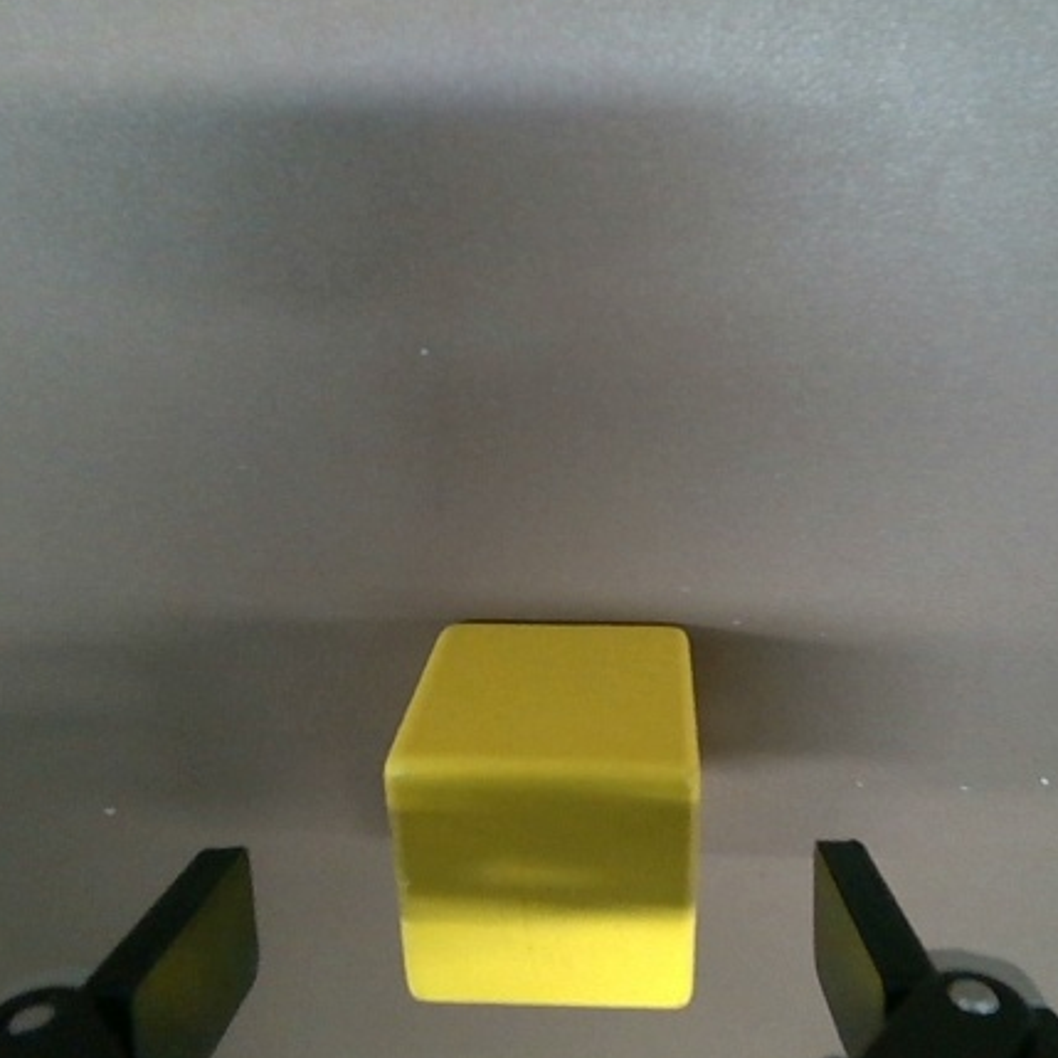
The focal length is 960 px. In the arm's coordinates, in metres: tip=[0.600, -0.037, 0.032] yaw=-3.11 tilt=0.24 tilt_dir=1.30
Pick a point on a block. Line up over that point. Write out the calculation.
Block: pixel (543, 810)
Spot straight below the gripper: (535, 864)
Gap right in the picture ≈ 0.003 m
Gap up in the picture ≈ 0.016 m
Picture right, in the arm's axes = (cos(yaw), sin(yaw)) = (cos(-3.11), sin(-3.11)) = (-1.000, -0.032)
Picture up, in the arm's axes = (-sin(yaw), cos(yaw)) = (0.032, -1.000)
Move = gap right × picture right + gap up × picture up = 0.003 × (-1.000, -0.032) + 0.016 × (0.032, -1.000) = (-0.002, -0.016) m
Goal = tip + move = (0.600, -0.037) + (-0.002, -0.016) = (0.598, -0.053) m
Distance to move = √((-0.002)² + (-0.016)²) = 0.016 m
Already lined up (within 0.02 m)? 0.016 < 0.02, so yes
